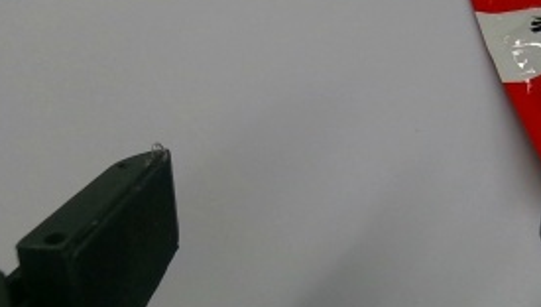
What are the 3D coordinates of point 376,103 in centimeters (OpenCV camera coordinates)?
(5.1, -2.4, 20.1)

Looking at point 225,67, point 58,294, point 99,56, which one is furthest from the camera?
point 99,56

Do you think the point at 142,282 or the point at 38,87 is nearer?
the point at 142,282

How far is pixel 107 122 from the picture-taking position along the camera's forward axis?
0.749 ft

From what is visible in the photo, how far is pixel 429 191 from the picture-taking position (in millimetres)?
168

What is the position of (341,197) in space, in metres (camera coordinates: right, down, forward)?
(0.030, 0.018, 0.175)

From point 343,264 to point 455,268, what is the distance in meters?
0.041

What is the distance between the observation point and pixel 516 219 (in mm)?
154

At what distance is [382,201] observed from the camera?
17.0 cm

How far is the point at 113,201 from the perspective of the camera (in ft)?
0.251

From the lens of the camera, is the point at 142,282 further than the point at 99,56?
No

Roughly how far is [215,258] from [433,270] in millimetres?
83

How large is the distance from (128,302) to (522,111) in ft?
0.545

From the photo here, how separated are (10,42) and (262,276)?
0.775 feet

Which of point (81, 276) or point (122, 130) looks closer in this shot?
point (81, 276)

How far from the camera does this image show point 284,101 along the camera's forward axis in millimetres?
213

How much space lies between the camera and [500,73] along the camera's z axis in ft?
0.623

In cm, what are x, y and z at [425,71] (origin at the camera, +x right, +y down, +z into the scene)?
(7.8, -4.1, 20.6)

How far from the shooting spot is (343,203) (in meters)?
0.174

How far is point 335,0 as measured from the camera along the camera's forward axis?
0.827 feet

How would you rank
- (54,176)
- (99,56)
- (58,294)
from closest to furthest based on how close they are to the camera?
(58,294)
(54,176)
(99,56)

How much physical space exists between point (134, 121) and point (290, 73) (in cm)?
8.3

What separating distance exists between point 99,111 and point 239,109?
76 mm
